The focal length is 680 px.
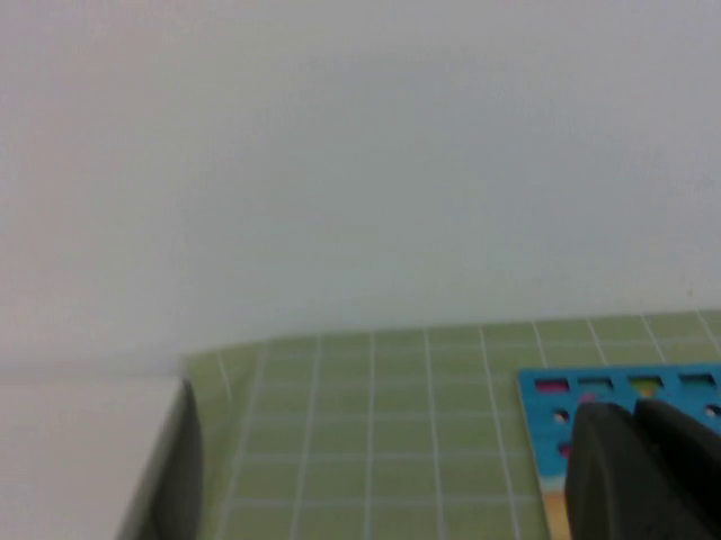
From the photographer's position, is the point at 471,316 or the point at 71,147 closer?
the point at 71,147

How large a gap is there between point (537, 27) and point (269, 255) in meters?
0.288

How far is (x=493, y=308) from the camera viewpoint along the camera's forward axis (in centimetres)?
63.9

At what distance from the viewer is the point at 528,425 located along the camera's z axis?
52.4 cm

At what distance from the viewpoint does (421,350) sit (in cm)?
61.7

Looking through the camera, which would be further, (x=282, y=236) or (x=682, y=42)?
(x=282, y=236)

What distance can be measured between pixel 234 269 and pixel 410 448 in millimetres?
228

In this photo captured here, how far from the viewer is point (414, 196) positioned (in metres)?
0.576

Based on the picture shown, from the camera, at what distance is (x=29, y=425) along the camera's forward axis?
2.017 ft

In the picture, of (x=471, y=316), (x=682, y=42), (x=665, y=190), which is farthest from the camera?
(x=471, y=316)

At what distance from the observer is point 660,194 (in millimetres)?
570

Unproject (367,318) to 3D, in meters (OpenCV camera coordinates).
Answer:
(0.004, 0.040, 0.648)

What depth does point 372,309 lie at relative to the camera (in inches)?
25.27

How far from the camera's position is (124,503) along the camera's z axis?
1.752 ft

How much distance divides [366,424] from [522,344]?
0.165 metres

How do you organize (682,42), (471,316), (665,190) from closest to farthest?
(682,42)
(665,190)
(471,316)

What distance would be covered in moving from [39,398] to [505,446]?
0.430 m

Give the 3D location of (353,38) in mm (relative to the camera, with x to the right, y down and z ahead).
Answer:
(-7, -176, 509)

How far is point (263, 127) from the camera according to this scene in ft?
1.797

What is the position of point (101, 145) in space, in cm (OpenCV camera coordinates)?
(-21.2, -10.7, 56.1)

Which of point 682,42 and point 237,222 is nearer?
point 682,42

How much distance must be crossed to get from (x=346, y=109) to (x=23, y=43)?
0.248 metres

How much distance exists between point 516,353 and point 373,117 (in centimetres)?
23.9
